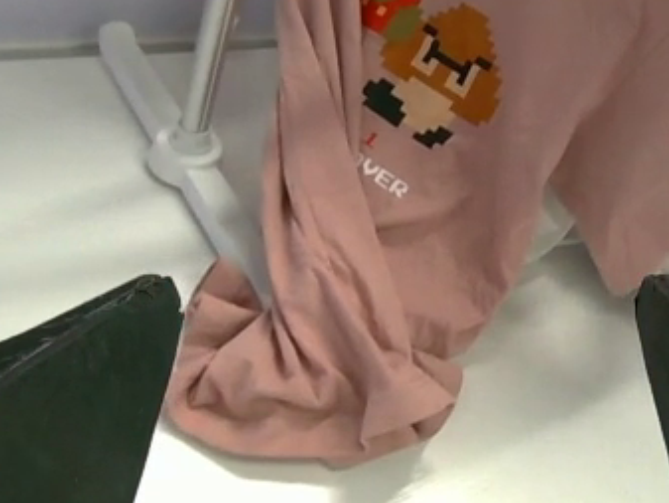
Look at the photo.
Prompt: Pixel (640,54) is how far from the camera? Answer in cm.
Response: 53.6 cm.

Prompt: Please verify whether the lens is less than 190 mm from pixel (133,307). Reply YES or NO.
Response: YES.

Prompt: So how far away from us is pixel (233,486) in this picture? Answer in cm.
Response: 49.5 cm.

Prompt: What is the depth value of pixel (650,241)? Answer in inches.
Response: 23.2 in.

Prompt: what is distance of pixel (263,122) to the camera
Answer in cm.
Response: 75.6 cm.

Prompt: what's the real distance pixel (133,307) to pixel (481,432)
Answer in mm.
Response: 464 mm.

